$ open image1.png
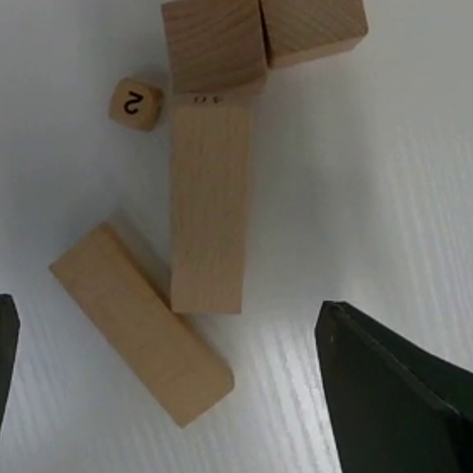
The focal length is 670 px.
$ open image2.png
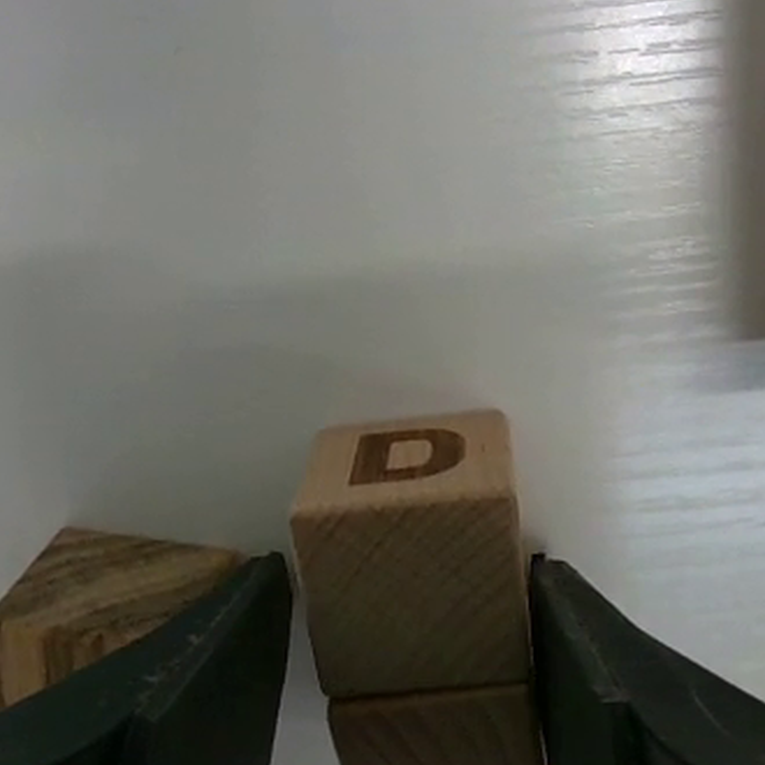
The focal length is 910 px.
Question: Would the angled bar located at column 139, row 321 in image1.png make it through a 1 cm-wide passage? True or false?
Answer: false

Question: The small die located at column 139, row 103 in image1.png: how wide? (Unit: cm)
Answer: 1.7 cm

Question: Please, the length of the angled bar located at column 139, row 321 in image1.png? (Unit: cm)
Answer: 7.2 cm

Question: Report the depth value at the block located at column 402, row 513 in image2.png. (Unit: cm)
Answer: 11.5 cm

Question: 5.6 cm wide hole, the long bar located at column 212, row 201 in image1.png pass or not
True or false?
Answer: true

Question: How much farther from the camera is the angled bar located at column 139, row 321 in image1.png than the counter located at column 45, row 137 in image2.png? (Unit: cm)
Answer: 10.4 cm

